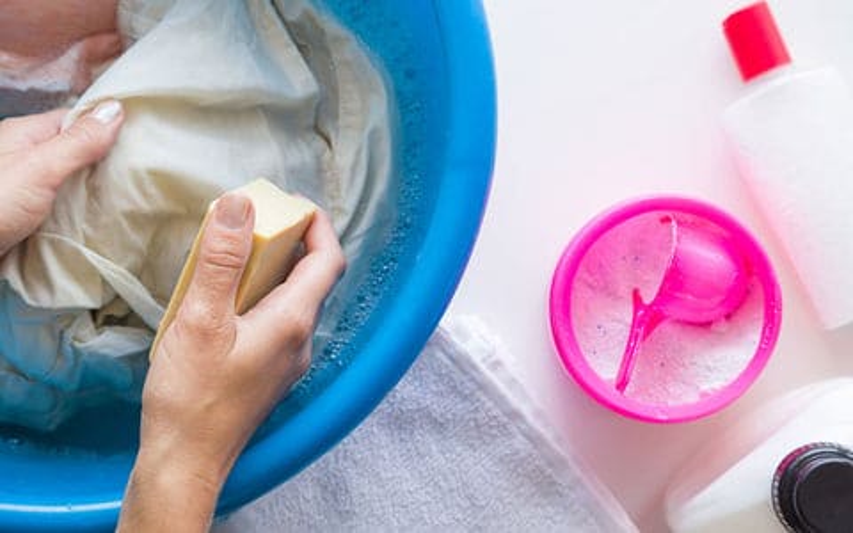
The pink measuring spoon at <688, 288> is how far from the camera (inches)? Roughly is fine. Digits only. 36
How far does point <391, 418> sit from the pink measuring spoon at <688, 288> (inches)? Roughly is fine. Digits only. 7
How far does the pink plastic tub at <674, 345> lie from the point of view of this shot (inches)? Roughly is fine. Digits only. 36
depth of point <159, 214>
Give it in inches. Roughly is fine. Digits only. 33
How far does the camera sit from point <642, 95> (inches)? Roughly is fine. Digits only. 37
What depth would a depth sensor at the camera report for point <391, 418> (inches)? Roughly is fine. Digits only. 38
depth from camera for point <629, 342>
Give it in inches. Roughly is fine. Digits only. 36
